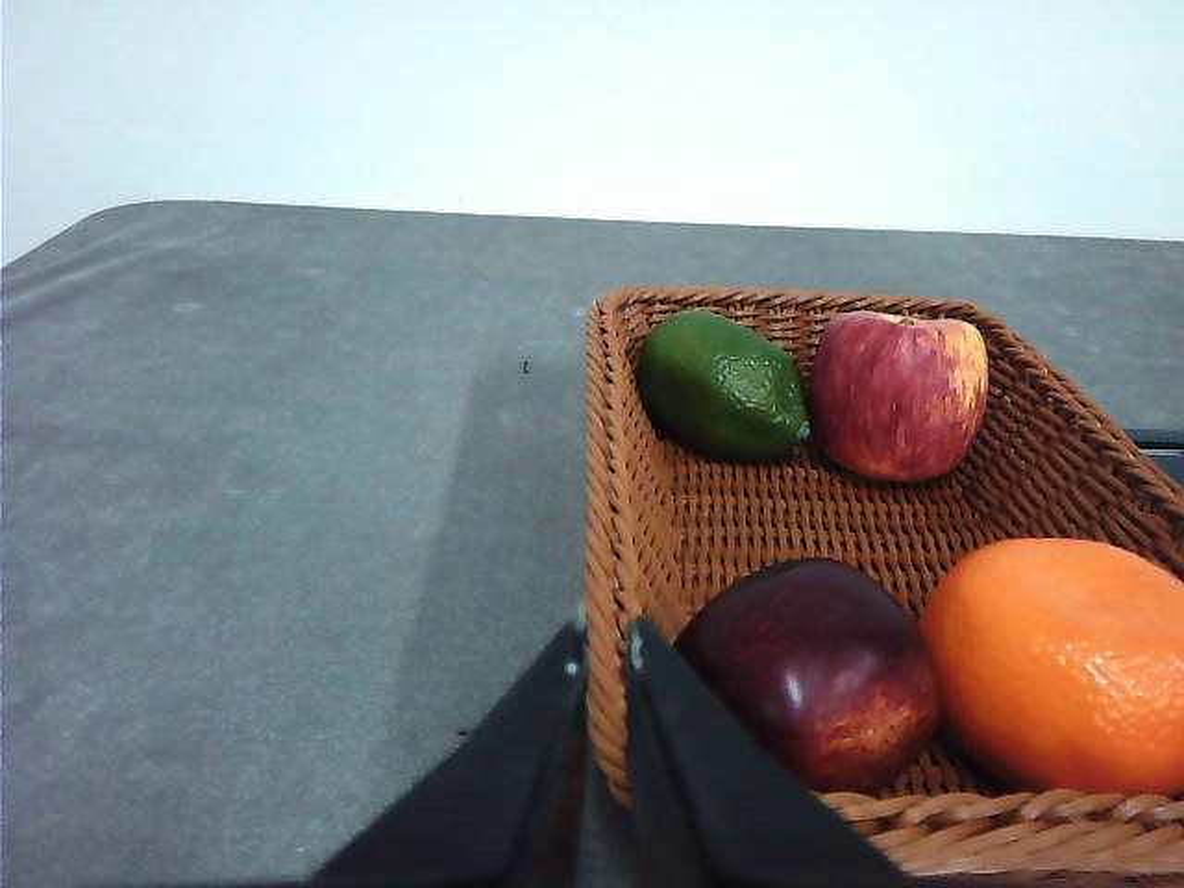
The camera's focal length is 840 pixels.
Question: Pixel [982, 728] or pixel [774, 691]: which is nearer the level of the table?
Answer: Pixel [982, 728]

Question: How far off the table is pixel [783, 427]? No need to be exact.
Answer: 39 mm

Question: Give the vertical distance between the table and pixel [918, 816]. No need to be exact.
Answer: 68 mm

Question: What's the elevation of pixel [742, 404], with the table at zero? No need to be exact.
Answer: 47 mm

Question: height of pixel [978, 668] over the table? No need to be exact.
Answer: 56 mm

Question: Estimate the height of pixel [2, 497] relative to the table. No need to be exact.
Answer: 0 mm

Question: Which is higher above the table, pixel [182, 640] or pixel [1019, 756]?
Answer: Pixel [1019, 756]

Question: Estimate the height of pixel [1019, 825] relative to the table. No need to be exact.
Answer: 66 mm

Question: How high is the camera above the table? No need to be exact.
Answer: 215 mm

